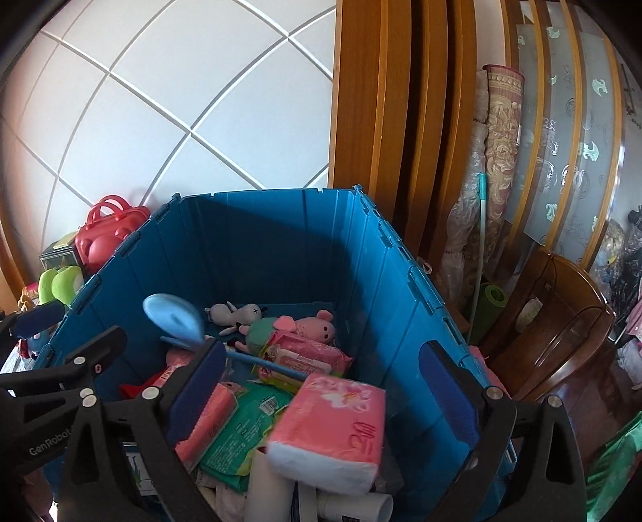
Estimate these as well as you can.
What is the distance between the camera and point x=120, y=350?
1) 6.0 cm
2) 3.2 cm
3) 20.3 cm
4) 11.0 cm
4
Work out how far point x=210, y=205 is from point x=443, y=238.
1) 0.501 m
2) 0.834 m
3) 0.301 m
2
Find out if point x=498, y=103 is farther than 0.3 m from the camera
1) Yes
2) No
1
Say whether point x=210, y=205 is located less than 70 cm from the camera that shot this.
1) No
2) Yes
2
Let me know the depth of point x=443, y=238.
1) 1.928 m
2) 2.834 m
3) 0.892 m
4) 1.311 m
3
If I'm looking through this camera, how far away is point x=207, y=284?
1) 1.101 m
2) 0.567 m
2
